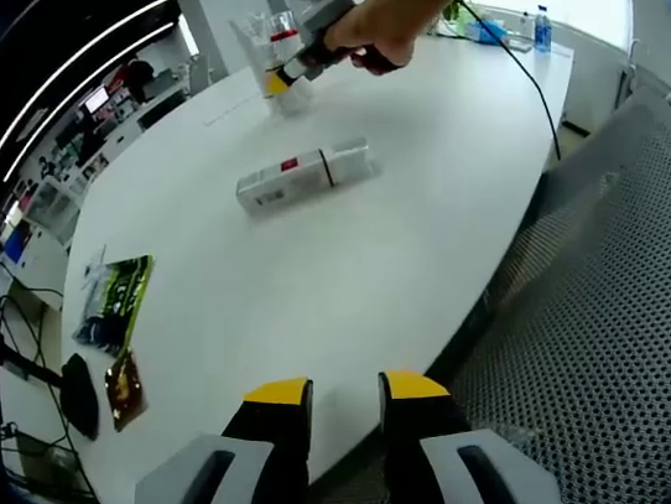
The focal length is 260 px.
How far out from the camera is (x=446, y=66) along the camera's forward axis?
398 millimetres

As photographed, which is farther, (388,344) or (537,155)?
(537,155)

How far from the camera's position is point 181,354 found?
16.0cm

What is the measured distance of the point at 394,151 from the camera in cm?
23.8

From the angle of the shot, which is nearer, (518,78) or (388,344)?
(388,344)

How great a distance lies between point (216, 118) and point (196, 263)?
0.42 metres

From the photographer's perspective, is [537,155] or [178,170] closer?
[537,155]

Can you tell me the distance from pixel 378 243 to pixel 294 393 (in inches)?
4.53

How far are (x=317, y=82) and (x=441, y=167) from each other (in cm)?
37.4

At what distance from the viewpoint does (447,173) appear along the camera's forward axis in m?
0.20

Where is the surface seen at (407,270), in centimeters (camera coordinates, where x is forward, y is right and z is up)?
(16.1, 4.5, -1.2)

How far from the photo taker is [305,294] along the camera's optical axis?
0.17 m

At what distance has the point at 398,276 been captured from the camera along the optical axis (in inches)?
6.28

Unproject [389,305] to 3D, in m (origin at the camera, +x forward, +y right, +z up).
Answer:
(0.150, 0.031, -0.031)

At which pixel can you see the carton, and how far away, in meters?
(306, 176), 0.211 meters

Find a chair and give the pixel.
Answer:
[640,330]

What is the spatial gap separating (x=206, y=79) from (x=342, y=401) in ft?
6.90

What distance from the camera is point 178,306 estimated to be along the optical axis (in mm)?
188

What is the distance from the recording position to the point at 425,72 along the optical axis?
0.38 m
